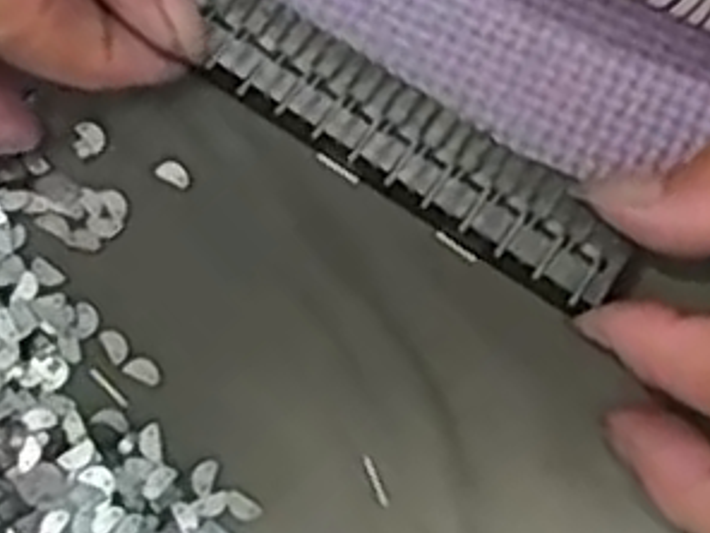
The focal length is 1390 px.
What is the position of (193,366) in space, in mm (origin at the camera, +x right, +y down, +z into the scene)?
(-29, 18, 246)

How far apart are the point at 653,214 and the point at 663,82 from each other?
45mm

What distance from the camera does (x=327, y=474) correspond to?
0.799 feet

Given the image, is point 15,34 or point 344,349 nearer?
point 15,34

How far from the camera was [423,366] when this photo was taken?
251mm

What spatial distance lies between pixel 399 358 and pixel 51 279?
0.06 m

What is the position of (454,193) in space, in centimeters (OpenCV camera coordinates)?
(1.8, -1.3, 25.3)

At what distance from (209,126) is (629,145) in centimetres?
8.2

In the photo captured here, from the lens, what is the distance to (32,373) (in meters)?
0.24

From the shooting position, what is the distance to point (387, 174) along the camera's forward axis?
25.4cm

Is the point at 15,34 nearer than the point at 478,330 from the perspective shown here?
Yes

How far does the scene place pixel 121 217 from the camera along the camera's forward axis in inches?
9.97

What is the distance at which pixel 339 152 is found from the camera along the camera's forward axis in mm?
255

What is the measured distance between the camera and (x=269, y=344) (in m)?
0.25

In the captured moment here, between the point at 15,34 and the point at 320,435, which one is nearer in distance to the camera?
the point at 15,34

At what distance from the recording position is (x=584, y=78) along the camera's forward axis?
278 mm

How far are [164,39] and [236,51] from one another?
0.056ft

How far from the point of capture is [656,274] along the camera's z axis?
26.3cm

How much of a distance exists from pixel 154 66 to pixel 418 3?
0.06 meters

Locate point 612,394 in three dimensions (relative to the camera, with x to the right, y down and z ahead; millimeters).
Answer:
(46, 23, 251)

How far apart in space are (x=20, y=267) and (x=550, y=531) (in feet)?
0.34
